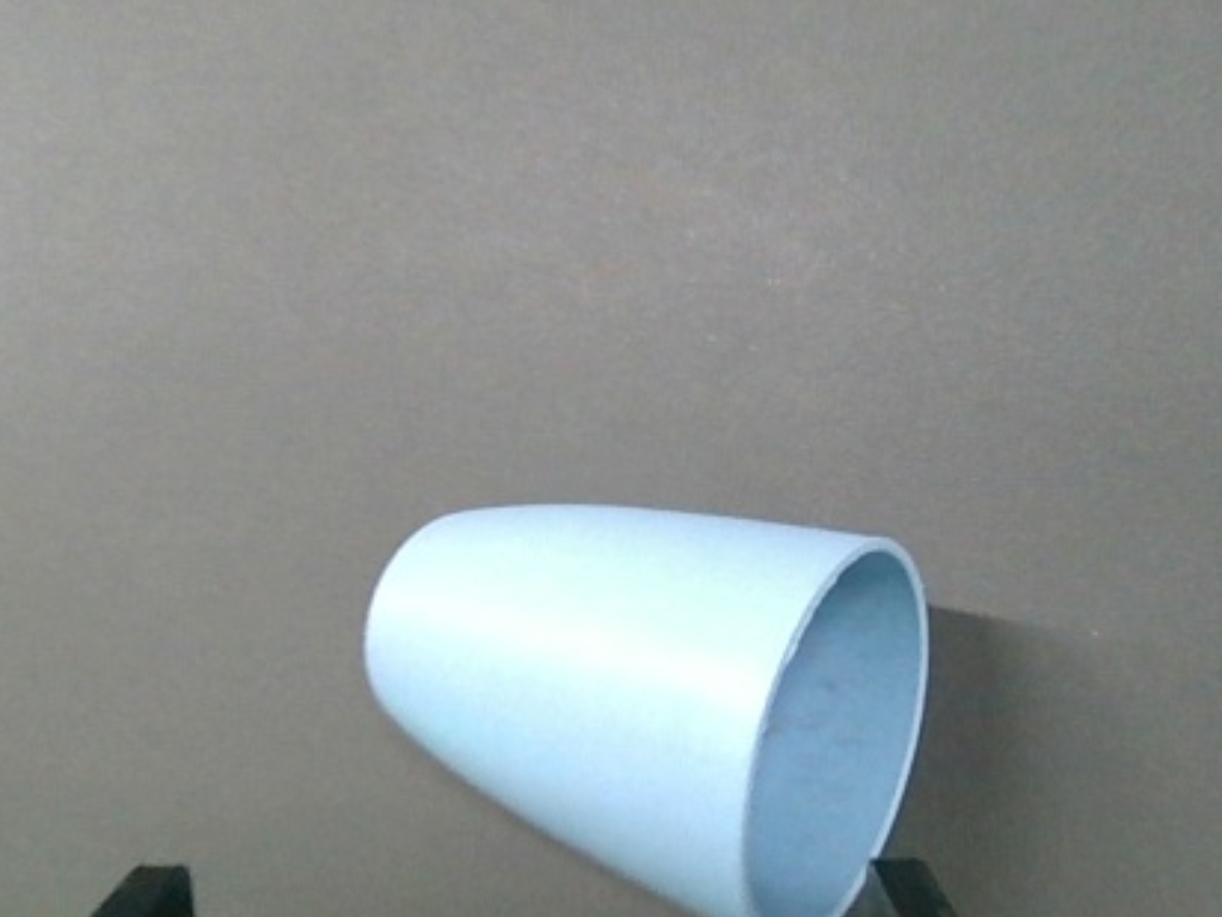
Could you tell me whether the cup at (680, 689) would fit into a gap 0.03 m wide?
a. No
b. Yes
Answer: a. No
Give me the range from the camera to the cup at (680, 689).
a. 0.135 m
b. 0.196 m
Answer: b. 0.196 m
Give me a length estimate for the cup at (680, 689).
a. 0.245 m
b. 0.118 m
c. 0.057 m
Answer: b. 0.118 m
